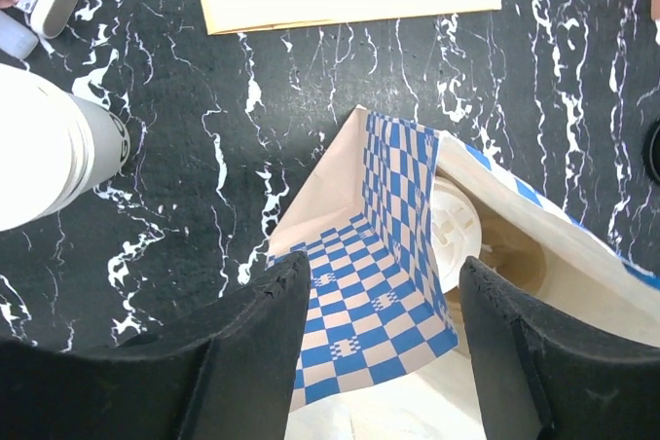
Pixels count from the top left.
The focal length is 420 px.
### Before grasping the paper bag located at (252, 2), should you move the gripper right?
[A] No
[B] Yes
[A] No

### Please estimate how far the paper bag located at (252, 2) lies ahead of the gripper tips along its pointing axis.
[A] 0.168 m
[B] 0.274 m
[B] 0.274 m

